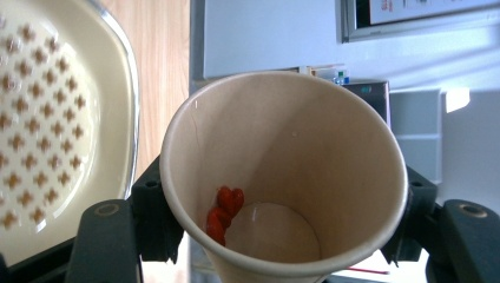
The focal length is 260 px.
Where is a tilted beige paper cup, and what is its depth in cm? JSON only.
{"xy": [283, 177], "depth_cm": 14.3}
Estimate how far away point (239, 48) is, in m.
1.589
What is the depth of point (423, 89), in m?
1.792
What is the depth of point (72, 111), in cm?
15.2
